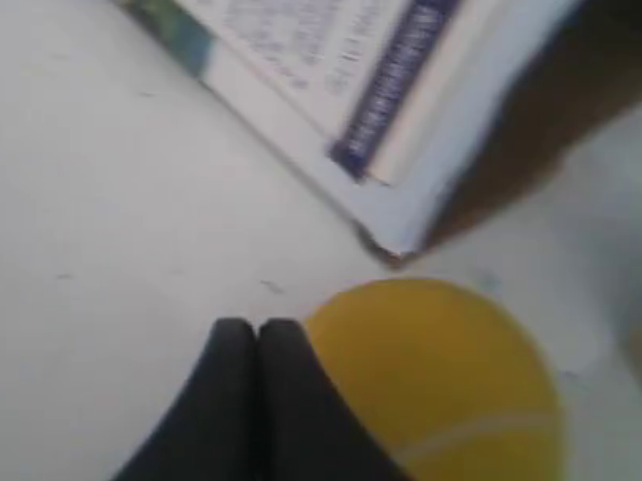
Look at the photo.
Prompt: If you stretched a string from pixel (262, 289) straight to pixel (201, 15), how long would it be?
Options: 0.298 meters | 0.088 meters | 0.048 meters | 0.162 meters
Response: 0.088 meters

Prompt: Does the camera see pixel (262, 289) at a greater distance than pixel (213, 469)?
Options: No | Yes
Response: Yes

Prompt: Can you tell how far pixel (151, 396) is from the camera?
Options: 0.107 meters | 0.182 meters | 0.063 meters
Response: 0.182 meters

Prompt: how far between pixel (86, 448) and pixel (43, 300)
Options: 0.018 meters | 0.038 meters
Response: 0.038 meters

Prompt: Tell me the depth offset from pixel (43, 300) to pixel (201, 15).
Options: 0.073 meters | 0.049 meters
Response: 0.049 meters

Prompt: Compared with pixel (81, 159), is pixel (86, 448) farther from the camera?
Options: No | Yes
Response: No

